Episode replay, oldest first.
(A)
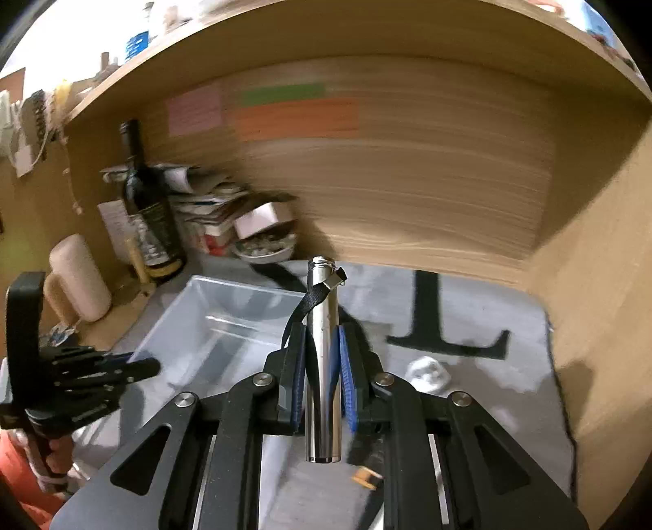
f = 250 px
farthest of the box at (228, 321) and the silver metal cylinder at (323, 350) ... The box
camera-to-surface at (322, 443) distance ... 8.5 cm
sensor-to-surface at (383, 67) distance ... 25.0 cm
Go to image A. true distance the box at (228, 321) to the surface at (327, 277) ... 21.8 cm
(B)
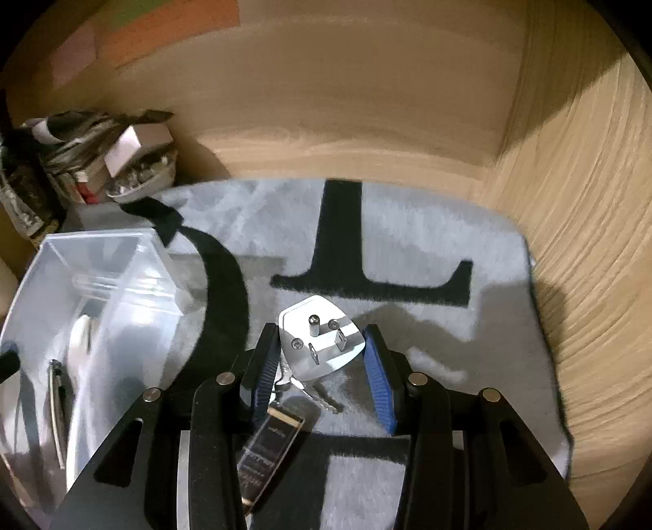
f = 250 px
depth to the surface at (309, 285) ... 19.5 cm
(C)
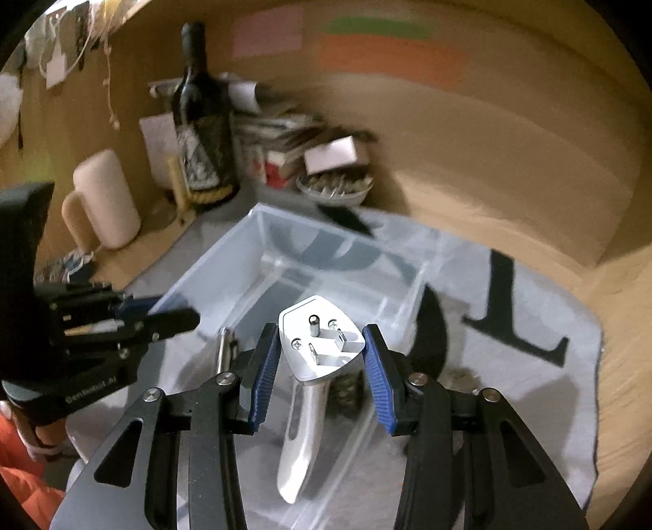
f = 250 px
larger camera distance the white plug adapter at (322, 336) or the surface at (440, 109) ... The surface at (440, 109)
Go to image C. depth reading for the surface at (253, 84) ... 23.5 cm
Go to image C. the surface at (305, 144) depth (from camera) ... 31.4 cm
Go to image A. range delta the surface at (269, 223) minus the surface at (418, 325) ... 7.3 cm
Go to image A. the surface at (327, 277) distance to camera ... 12.7 cm
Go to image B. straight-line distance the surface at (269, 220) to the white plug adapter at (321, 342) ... 15.7 cm
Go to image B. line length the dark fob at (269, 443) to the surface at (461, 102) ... 35.2 cm
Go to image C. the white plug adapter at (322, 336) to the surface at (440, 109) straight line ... 32.0 cm
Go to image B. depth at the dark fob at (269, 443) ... 11.4 cm
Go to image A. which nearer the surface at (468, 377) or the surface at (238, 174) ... The surface at (468, 377)
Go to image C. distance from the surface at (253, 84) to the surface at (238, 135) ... 7.5 cm
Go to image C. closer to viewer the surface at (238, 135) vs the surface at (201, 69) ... The surface at (201, 69)
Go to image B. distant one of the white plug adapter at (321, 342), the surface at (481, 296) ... The surface at (481, 296)
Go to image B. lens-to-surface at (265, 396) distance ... 8.0 cm
